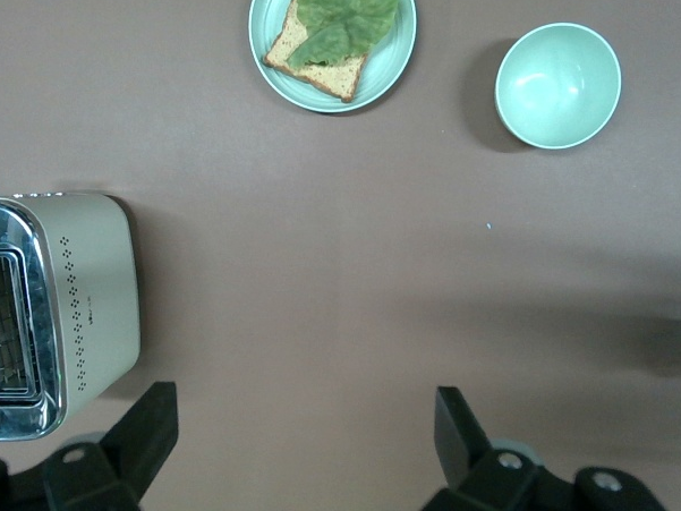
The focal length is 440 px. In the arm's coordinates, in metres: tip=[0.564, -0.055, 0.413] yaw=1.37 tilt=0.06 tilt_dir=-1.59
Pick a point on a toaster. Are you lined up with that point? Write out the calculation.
Toaster: pixel (52, 278)
Spot straight below the gripper: (347, 259)
Gap right in the picture ≈ -0.283 m
Gap up in the picture ≈ 0.008 m, after correcting for the viewing angle (in raw pixels, the point is below the landing spot)
Picture right, in the arm's axes = (cos(yaw), sin(yaw)) = (cos(1.37), sin(1.37)) = (0.199, 0.980)
Picture up, in the arm's axes = (-sin(yaw), cos(yaw)) = (-0.980, 0.199)
Move = gap right × picture right + gap up × picture up = -0.283 × (0.199, 0.980) + 0.008 × (-0.980, 0.199) = (-0.064, -0.276) m
Target = tip + move = (0.564, -0.055) + (-0.064, -0.276) = (0.500, -0.331) m
Length of the move = √((-0.064)² + (-0.276)²) = 0.283 m
Lined up (within 0.02 m)? 0.283 ≥ 0.02, so no
